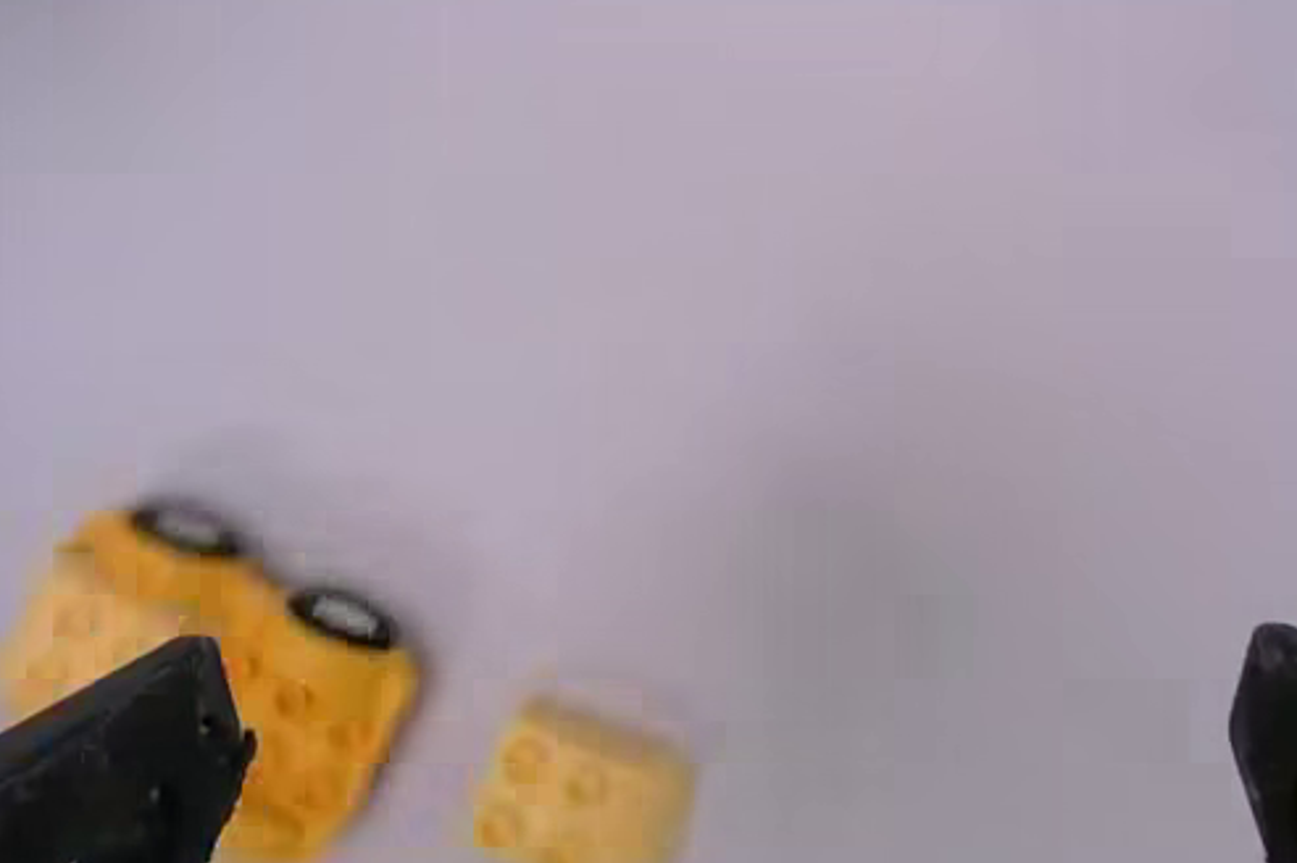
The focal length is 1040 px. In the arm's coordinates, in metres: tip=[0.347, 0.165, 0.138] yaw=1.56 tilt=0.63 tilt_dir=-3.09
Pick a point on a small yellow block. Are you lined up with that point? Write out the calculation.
Small yellow block: pixel (582, 801)
Where the gripper would land if lowered vertically: (770, 568)
Error right in the image ≈ -0.044 m
Error up in the image ≈ -0.052 m
Image right, in the arm's axes = (cos(yaw), sin(yaw)) = (cos(1.56), sin(1.56)) = (0.011, 1.000)
Image up, in the arm's axes = (-sin(yaw), cos(yaw)) = (-1.000, 0.011)
Move = error right × image right + error up × image up = -0.044 × (0.011, 1.000) + (-0.052) × (-1.000, 0.011) = (0.052, -0.045) m
Target = tip + move = (0.347, 0.165) + (0.052, -0.045) = (0.399, 0.120) m
Length of the move = √(0.052² + (-0.045)²) = 0.069 m
Lined up (within 0.02 m)? 0.069 ≥ 0.02, so no
